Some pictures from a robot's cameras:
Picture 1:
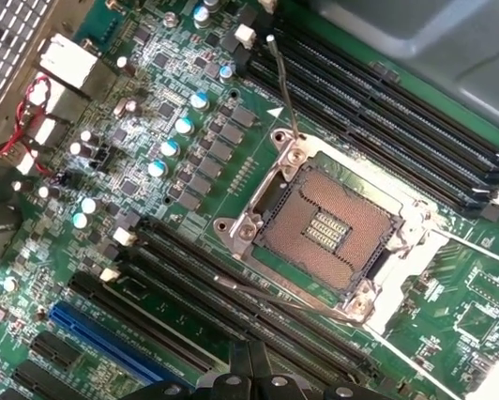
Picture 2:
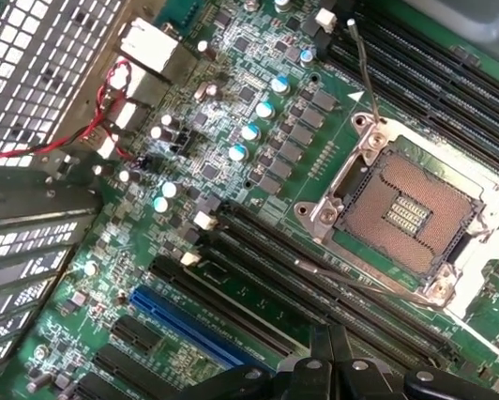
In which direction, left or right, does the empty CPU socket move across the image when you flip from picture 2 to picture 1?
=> Left
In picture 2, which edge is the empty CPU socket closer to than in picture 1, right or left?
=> Right
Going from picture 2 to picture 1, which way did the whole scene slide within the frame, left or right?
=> Left
